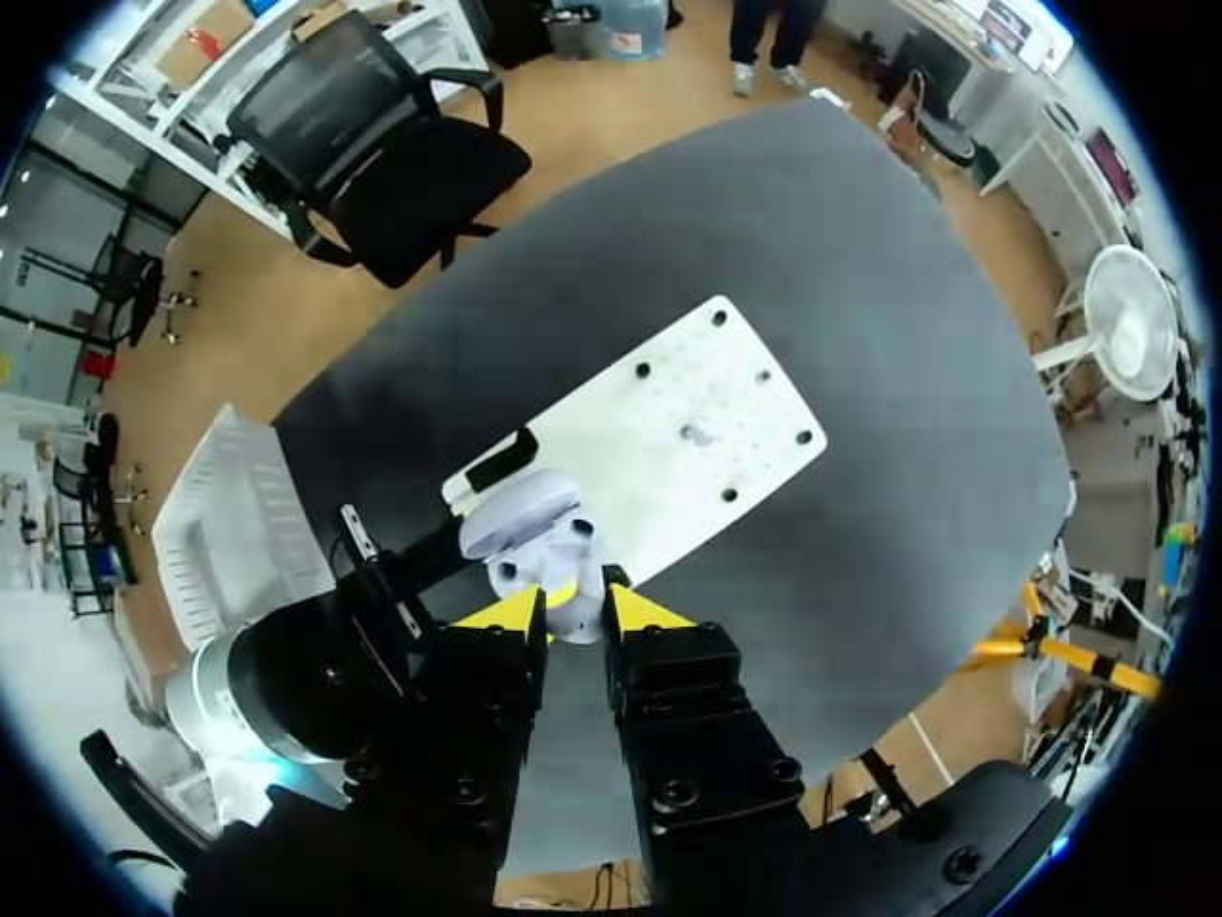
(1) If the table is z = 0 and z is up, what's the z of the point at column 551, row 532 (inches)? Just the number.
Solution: 7.2
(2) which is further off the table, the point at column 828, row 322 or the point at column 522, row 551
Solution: point at column 522, row 551
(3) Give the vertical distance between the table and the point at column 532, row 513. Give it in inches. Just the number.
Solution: 7.6
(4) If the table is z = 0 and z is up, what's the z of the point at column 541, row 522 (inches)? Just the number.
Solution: 7.4
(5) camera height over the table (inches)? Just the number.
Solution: 12.9
